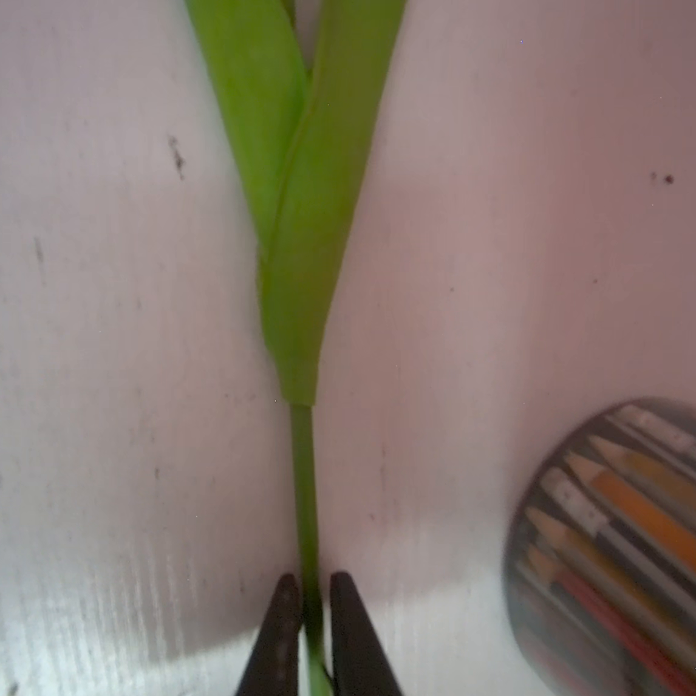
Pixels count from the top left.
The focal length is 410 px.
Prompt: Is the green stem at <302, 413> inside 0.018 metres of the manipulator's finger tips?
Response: no

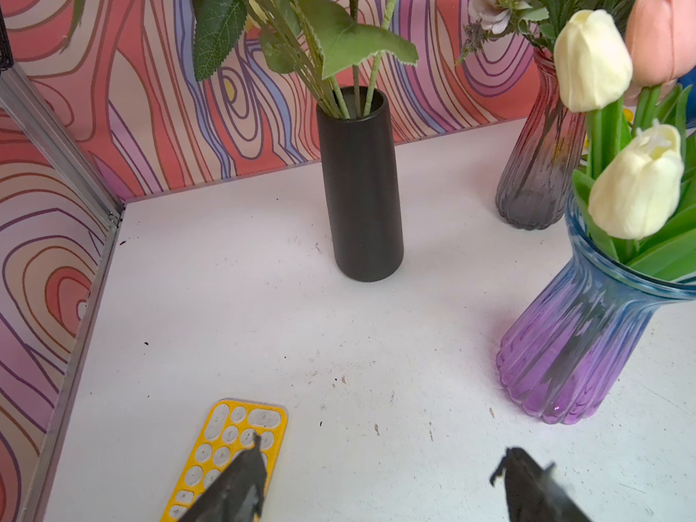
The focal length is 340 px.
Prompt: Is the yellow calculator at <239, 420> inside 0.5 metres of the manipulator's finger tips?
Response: yes

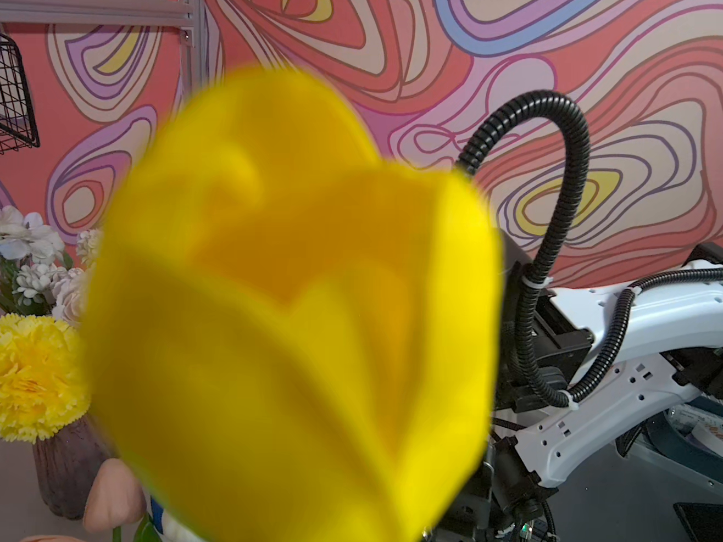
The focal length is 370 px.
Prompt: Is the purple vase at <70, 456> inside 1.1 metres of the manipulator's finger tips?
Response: yes

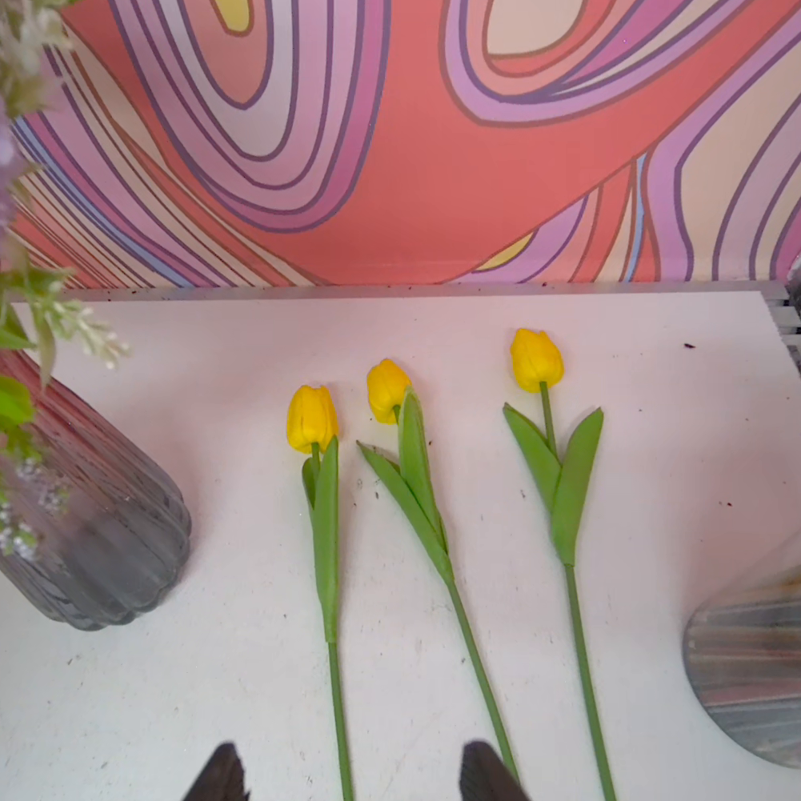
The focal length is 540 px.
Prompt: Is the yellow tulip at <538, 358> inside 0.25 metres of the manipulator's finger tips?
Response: no

